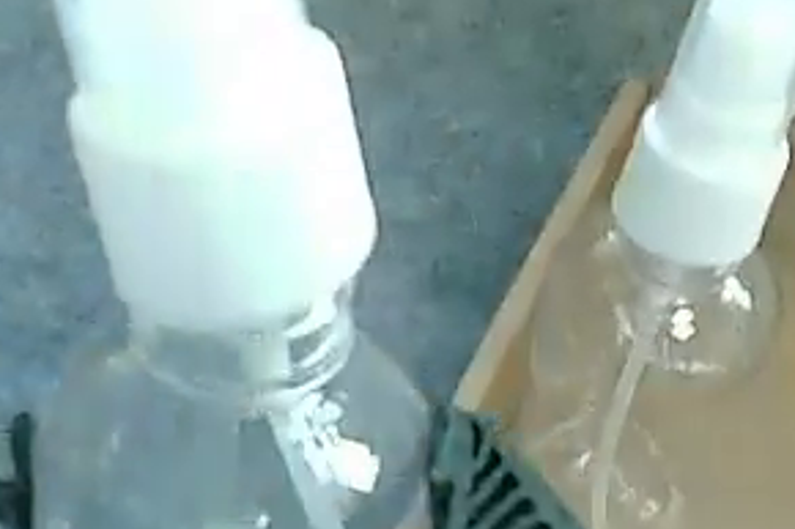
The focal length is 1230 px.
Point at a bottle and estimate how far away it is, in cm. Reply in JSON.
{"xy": [656, 311], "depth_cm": 20.3}
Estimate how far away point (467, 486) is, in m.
0.107
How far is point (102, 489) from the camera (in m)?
0.110
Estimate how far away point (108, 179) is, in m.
0.095
